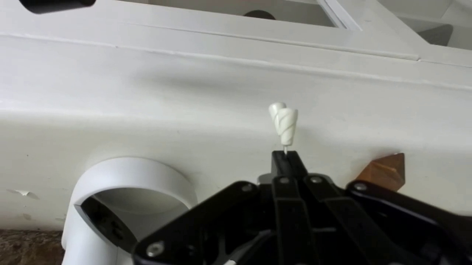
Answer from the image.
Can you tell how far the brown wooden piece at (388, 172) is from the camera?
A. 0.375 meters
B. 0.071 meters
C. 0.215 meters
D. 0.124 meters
C
